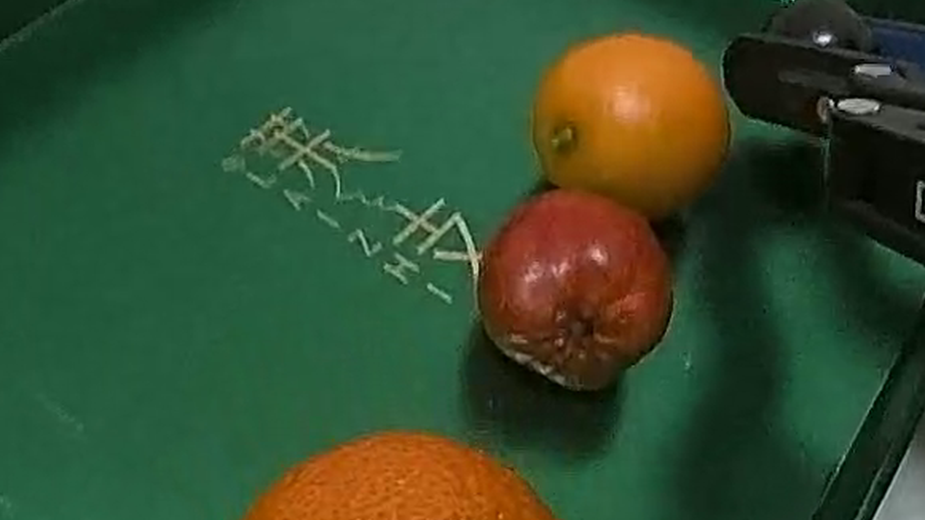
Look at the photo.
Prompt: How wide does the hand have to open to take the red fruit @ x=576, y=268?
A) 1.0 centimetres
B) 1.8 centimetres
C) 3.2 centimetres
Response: C)

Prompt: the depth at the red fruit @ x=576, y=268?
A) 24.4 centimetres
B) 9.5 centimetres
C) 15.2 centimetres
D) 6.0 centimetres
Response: C)

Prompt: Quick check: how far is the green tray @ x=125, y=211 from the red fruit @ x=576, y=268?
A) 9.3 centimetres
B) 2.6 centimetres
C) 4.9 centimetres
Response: A)

